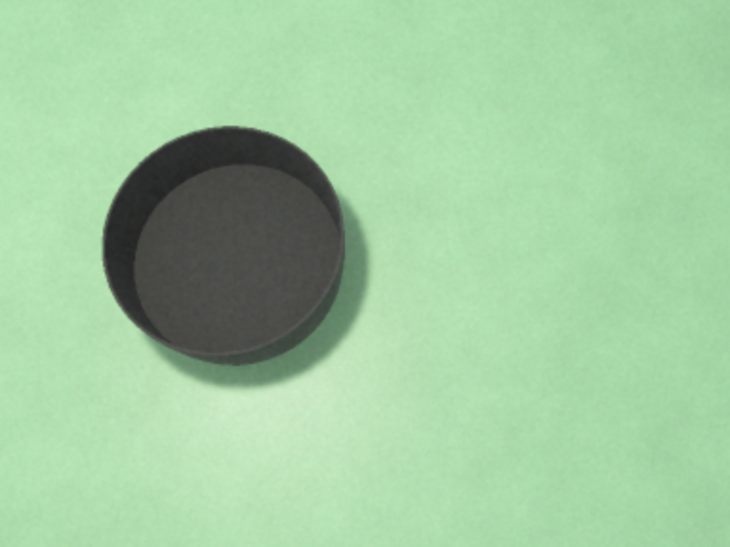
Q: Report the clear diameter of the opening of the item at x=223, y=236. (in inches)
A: 5.5
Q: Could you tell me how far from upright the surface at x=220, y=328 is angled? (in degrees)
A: 90
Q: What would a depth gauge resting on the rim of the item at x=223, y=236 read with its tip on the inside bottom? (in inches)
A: 1.8
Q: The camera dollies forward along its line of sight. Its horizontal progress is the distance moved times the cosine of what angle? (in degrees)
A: 73
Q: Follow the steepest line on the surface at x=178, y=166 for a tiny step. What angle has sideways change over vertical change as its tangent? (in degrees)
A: 5
